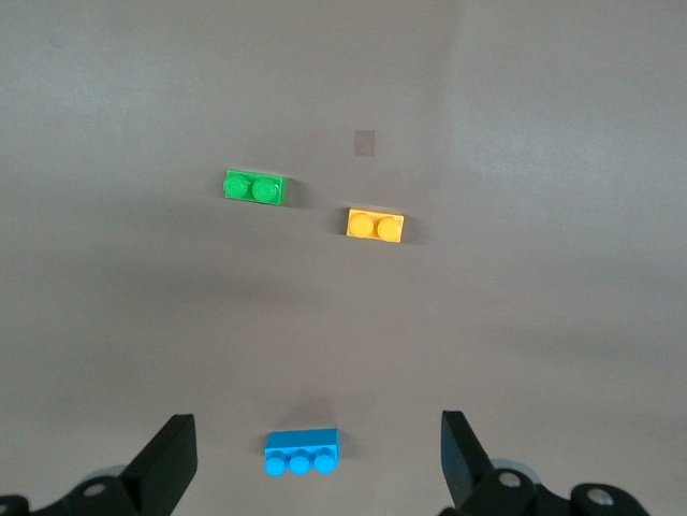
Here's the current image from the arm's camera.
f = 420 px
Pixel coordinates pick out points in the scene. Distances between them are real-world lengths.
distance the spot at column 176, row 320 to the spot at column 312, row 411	218mm
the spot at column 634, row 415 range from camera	555mm
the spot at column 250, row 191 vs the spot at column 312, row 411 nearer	The spot at column 250, row 191
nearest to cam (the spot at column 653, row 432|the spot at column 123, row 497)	The spot at column 123, row 497
